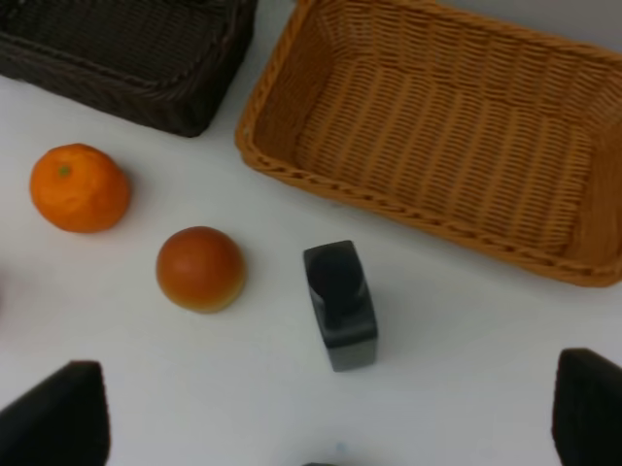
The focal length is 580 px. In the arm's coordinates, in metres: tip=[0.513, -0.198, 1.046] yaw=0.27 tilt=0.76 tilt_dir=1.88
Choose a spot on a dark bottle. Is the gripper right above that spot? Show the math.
Dark bottle: at (340, 306)
Spot straight below the gripper: (334, 441)
Offset right in the picture ≈ 0.005 m
Offset up in the picture ≈ 0.067 m
Picture right, in the arm's axes = (cos(yaw), sin(yaw)) = (cos(0.27), sin(0.27)) = (0.964, 0.267)
Picture up, in the arm's axes = (-sin(yaw), cos(yaw)) = (-0.267, 0.964)
Move = offset right × picture right + offset up × picture up = 0.005 × (0.964, 0.267) + 0.067 × (-0.267, 0.964) = (-0.013, 0.066) m
Goal = tip + move = (0.513, -0.198) + (-0.013, 0.066) = (0.500, -0.132) m
Distance to move = √((-0.013)² + 0.066²) = 0.067 m
Lined up (within 0.02 m)? 0.067 ≥ 0.02, so no
